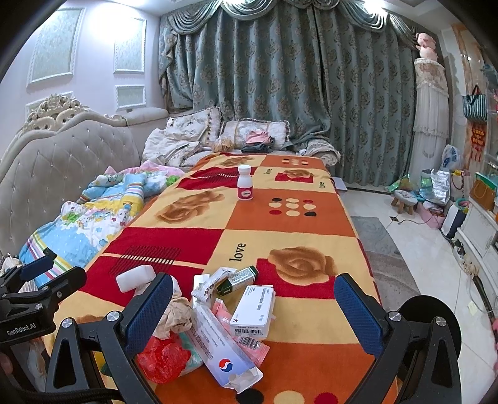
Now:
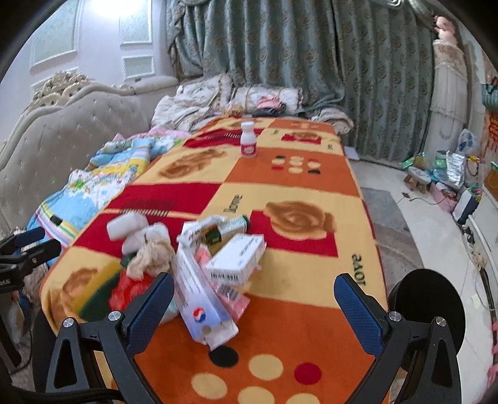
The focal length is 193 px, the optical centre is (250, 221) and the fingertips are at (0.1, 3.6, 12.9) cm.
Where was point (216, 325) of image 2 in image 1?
[243, 372]
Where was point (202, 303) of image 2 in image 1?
[228, 354]
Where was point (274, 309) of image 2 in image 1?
[289, 351]
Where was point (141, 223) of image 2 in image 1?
[151, 276]
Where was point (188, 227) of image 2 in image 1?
[200, 281]
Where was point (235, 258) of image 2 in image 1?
[255, 312]
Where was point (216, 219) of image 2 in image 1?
[227, 272]
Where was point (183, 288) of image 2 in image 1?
[206, 342]
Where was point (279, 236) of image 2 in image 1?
[285, 283]
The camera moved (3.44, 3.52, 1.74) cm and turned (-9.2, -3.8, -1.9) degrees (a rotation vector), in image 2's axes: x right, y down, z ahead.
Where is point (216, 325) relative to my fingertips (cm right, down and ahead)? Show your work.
Match in image 1: (243, 372)
Lens distortion: large, but it mostly cancels out here
With the camera's turn undone = (243, 372) rotated by (9.2, 3.8, 1.9) degrees = (252, 327)
Shift in x = 252 - 216 = 36 px
Pixels from centre = 252 - 250 = 2 px
Depth = (focal length * move right - pixels from centre * move ahead) / shift = (193 * 3.44 - 2 * 1.74) / 36 = (663.92 - 3.48) / 36 = 660.44 / 36 = 18.3 cm
Right of the camera: about -3.7 cm
Down from the camera: about 11.2 cm
Offset = (right, down, depth) - fingertips = (-3.7, 11.2, 18.3) - (0.1, 3.6, 12.9) = (-3.8, 7.6, 5.4) cm
Between the fingers? no
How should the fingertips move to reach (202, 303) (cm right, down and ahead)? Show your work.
Match in image 1: (228, 354)
Lens distortion: large, but it mostly cancels out here
With the camera's turn undone = (228, 354) rotated by (9.2, 3.8, 1.9) degrees = (239, 311)
Shift in x = 239 - 202 = 37 px
Pixels from centre = 239 - 250 = -11 px
Depth = (focal length * move right - pixels from centre * move ahead) / shift = (193 * 3.44 - (-11) * 1.74) / 37 = (663.92 - (-19.14)) / 37 = 683.06 / 37 = 18.5 cm
Right of the camera: about -5.0 cm
Down from the camera: about 8.7 cm
Offset = (right, down, depth) - fingertips = (-5.0, 8.7, 18.5) - (0.1, 3.6, 12.9) = (-5.1, 5.1, 5.6) cm
Between the fingers? no
